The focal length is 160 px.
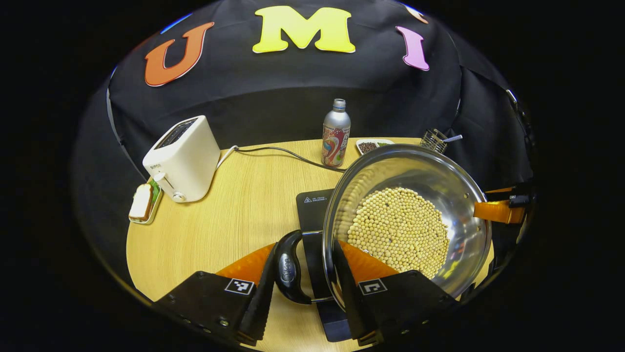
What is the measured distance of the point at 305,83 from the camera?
17.13 inches

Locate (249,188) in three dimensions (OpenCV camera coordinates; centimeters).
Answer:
(-13.3, 2.2, 31.6)

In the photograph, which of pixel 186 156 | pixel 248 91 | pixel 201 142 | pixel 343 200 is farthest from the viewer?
pixel 248 91

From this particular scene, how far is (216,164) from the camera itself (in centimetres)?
35.1

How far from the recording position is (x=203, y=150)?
11.29 inches

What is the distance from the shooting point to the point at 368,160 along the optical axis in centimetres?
17.5

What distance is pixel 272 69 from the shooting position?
37.2 cm

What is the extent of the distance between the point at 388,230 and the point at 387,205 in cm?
4.4

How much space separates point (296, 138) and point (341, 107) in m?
0.333

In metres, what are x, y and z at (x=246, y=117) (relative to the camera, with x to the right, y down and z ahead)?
(-0.227, -0.247, 0.473)

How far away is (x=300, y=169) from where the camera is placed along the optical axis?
0.363m

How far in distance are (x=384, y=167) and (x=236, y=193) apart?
286 mm

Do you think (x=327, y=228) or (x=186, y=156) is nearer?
(x=327, y=228)

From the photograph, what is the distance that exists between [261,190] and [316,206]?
131 mm

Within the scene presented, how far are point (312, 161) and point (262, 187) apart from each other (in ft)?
0.464

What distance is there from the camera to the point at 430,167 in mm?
193

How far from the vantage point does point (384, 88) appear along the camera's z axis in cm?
48.1

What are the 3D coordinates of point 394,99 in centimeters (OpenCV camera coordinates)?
(35.9, -39.0, 52.5)

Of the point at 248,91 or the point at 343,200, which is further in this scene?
the point at 248,91

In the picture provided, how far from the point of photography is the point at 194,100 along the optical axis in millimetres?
361

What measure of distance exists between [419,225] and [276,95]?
1.801 ft

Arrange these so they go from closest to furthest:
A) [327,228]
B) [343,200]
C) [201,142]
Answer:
[327,228] < [343,200] < [201,142]

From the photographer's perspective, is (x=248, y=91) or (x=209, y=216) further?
(x=248, y=91)
